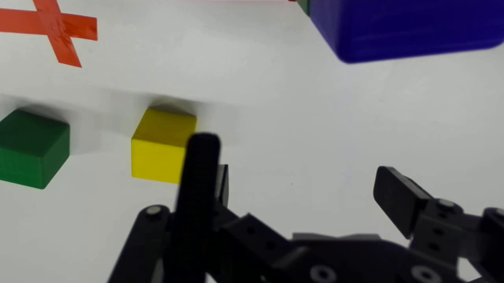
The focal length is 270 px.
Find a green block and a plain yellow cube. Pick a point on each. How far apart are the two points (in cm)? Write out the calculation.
Green block: at (34, 135), depth ≈ 25.2 cm
Plain yellow cube: at (165, 129), depth ≈ 24.7 cm
Difference across the image ≈ 12.4 cm
Depth difference = 25.2 - 24.7 = 0.5 cm
Distance = sqrt(difference across the image^2 + depth difference^2) = sqrt(12.4^2 + 0.5^2) = 12.4 cm
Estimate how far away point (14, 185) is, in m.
0.337
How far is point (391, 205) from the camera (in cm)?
14.4
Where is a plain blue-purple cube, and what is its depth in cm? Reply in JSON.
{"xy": [373, 30], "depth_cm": 7.6}
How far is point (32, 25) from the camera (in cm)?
21.6
